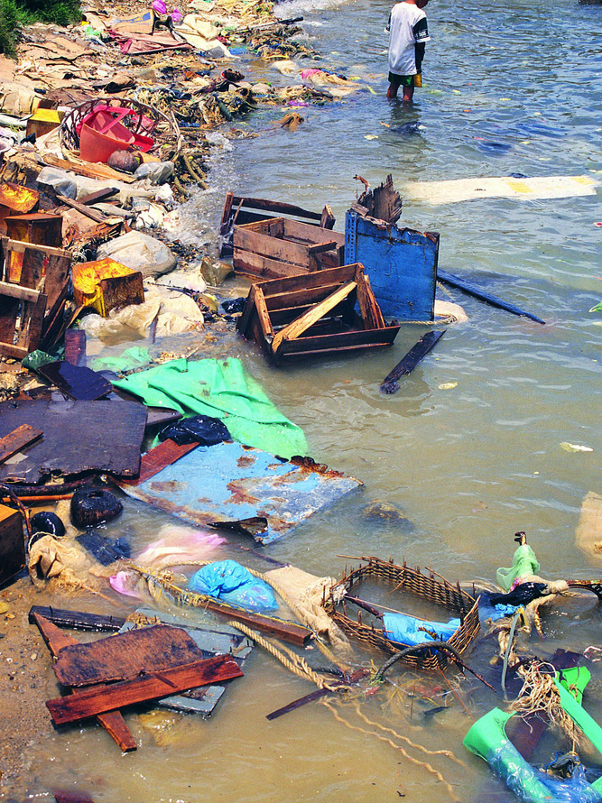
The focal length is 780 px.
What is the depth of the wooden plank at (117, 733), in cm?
387.1
